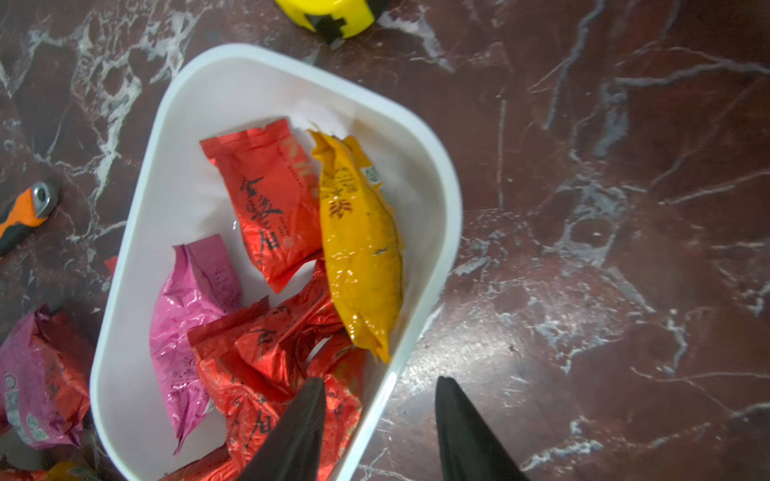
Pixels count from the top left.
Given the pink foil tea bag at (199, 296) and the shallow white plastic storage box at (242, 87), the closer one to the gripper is the pink foil tea bag.
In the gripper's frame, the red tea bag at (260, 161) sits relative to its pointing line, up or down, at 5 cm up.
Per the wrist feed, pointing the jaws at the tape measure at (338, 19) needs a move up.
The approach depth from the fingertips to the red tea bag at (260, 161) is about 11 cm.
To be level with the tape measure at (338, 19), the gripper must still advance 13 cm.
